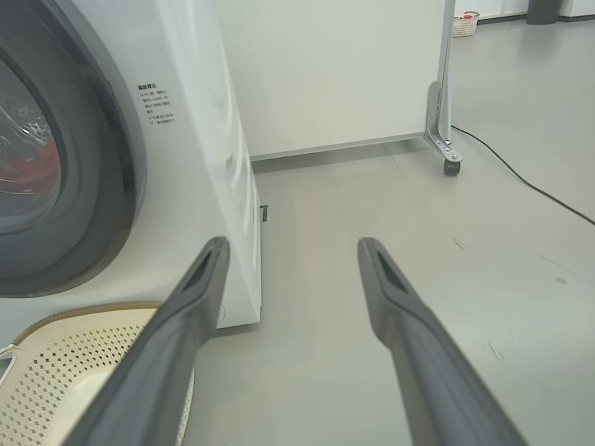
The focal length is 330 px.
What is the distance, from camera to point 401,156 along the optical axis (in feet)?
3.472

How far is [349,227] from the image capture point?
2.670ft

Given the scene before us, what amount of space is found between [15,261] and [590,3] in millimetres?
3463

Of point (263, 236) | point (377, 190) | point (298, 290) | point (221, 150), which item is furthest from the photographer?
point (377, 190)

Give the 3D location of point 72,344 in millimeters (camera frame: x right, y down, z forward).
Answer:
(-371, 201, 520)

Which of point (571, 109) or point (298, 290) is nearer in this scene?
point (298, 290)

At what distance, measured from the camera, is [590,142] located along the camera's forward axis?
3.270 ft

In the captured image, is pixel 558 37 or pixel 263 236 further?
pixel 558 37

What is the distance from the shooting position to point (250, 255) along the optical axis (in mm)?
590

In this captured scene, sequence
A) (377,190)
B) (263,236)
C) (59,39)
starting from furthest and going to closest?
(377,190), (263,236), (59,39)

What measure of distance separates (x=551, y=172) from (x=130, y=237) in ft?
3.392

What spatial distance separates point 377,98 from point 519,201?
0.458 meters

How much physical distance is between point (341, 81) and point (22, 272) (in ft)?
2.753

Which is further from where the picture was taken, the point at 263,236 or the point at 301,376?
the point at 263,236

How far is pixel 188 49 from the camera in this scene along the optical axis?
1.222ft

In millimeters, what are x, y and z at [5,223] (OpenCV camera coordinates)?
(-396, 1, 415)

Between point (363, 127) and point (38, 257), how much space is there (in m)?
0.878

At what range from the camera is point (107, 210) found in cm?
36.1

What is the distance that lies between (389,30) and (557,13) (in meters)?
2.448

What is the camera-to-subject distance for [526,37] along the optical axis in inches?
83.18

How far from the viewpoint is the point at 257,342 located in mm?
583

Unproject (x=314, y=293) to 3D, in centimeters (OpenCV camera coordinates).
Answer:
(3.2, 14.0, 66.1)

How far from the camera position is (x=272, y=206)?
923 millimetres
